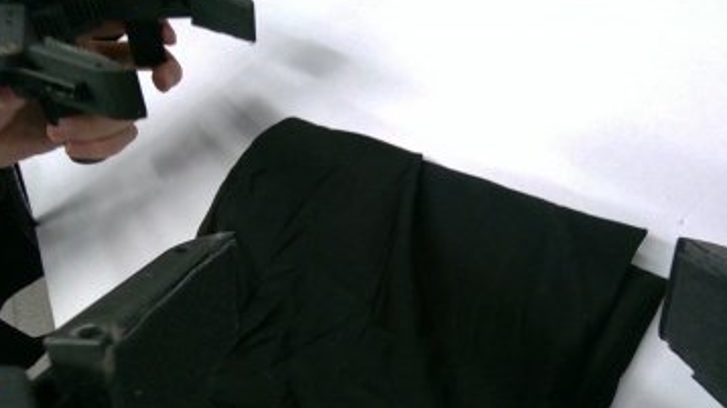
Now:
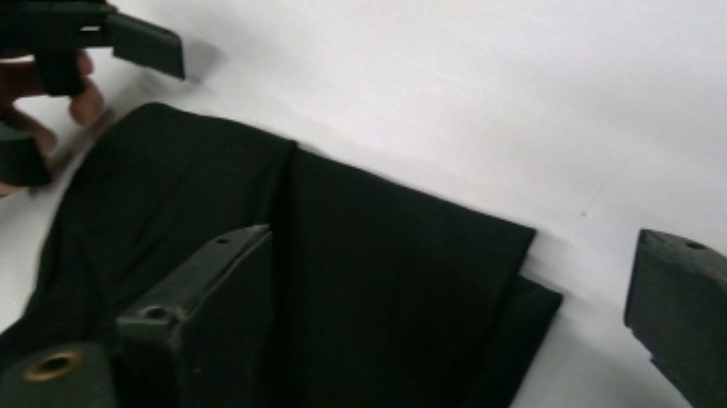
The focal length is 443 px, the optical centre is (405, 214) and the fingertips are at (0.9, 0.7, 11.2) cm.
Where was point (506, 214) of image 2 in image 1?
[615, 220]
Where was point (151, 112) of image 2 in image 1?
[292, 125]
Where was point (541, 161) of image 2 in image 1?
[642, 179]
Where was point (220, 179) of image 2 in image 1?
[354, 182]
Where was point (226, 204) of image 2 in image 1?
[363, 203]
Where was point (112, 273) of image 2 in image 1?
[266, 253]
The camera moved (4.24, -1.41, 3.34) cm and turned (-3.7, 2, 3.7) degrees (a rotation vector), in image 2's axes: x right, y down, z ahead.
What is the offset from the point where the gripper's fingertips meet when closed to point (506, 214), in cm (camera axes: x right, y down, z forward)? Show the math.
Same point in image 1: (615, 220)
Lens distortion: small
Without the rotation = (615, 220) rotated by (3.7, -2, -3.7) degrees = (596, 179)
Shift in x = 596 - 506 = 90 px
Pixels from centre = 596 - 405 = 191 px
Depth = (focal length * move right - pixels from centre * move ahead) / shift = (443 * 4.24 - 191 * 3.34) / 90 = (1878.32 - 637.94) / 90 = 1240.38 / 90 = 13.8 cm
Right of the camera = (x - centre x) * depth / focal length = (506 - 405) * 13.8 / 443 = 3.1 cm
Down from the camera = (y - centre y) * depth / focal length = (214 - 214) * 13.8 / 443 = 0.0 cm
From the fingertips = (right, down, depth) - fingertips = (3.1, 0.0, 13.8) - (0.9, 0.7, 11.2) = (2.2, -0.7, 2.6) cm
If I closed now, would that point be between the fingertips? no
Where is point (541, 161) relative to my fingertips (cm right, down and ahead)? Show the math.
Same point in image 1: (642, 179)
Lens distortion: small
Without the rotation = (642, 179) rotated by (3.7, -2, -3.7) degrees = (621, 136)
Shift in x = 621 - 541 = 80 px
Pixels from centre = 621 - 405 = 216 px
Depth = (focal length * move right - pixels from centre * move ahead) / shift = (443 * 4.24 - 216 * 3.34) / 80 = (1878.32 - 721.44) / 80 = 1156.88 / 80 = 14.5 cm
Right of the camera = (x - centre x) * depth / focal length = (541 - 405) * 14.5 / 443 = 4.5 cm
Down from the camera = (y - centre y) * depth / focal length = (161 - 214) * 14.5 / 443 = -1.7 cm
From the fingertips = (right, down, depth) - fingertips = (4.5, -1.7, 14.5) - (0.9, 0.7, 11.2) = (3.6, -2.4, 3.3) cm
If I closed now, would that point be between the fingertips? no
